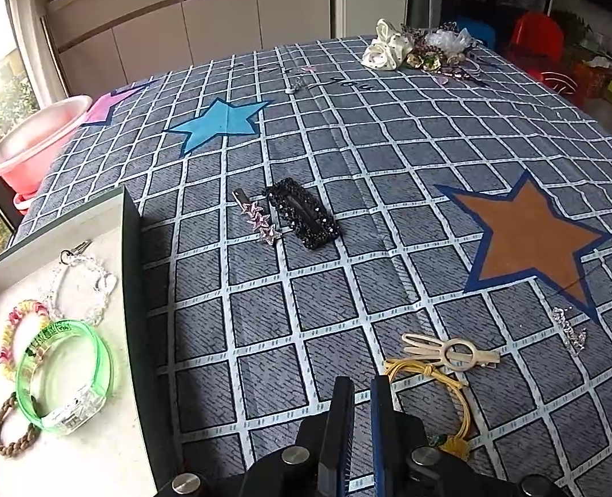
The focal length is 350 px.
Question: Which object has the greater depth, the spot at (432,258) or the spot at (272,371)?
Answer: spot at (432,258)

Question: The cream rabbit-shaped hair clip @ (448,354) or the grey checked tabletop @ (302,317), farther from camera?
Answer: grey checked tabletop

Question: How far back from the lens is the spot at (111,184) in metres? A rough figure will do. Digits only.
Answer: 0.33

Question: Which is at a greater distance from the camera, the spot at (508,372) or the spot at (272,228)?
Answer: spot at (272,228)

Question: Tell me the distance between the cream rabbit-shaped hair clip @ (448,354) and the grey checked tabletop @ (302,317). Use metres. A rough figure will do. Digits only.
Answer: 0.08

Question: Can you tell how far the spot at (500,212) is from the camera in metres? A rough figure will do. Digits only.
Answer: 0.24

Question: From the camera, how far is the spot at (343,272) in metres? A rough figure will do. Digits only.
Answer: 0.22

